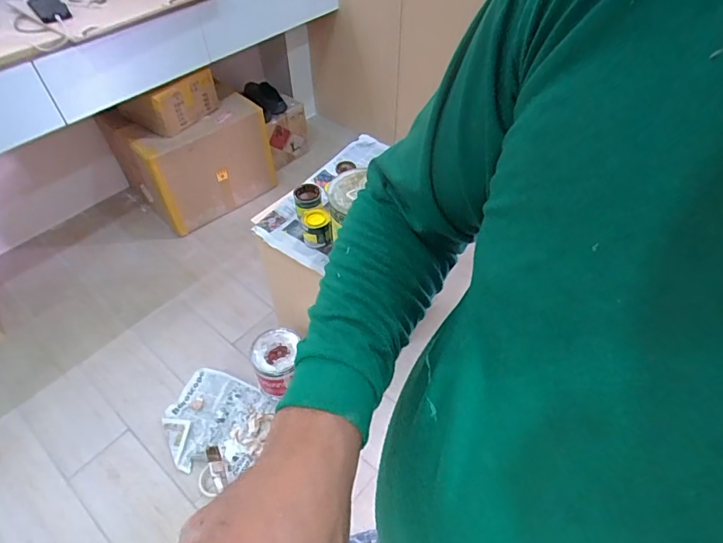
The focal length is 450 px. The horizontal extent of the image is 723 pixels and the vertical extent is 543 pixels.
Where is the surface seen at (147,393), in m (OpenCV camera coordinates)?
(-0.708, 0.404, 1.501)

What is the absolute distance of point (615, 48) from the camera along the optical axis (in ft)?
0.600

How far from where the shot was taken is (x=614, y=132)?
182mm

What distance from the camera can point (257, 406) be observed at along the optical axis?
142.8cm

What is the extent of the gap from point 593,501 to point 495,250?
12.5 cm

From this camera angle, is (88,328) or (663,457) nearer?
(663,457)

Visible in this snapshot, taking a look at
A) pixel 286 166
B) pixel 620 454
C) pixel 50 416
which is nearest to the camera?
pixel 620 454

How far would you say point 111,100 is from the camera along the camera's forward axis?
1565 millimetres

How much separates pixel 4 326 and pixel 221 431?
1008mm

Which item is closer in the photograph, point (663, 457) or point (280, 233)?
point (663, 457)

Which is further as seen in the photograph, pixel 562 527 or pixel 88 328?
pixel 88 328

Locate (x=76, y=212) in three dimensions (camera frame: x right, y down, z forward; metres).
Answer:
(-1.375, -0.283, 2.187)

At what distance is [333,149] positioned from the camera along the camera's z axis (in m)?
2.683

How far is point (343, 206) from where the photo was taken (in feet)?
3.199

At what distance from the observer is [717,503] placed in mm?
156

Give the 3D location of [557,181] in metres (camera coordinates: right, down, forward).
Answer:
(0.088, -0.040, 0.203)

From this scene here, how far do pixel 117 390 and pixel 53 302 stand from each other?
1.872ft

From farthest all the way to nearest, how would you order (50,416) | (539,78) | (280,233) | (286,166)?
(286,166) > (50,416) > (280,233) > (539,78)

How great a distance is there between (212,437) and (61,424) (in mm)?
520

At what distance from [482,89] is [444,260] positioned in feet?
0.541

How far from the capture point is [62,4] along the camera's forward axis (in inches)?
58.96

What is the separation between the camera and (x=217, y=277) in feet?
6.262

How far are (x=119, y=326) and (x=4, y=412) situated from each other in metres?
0.426
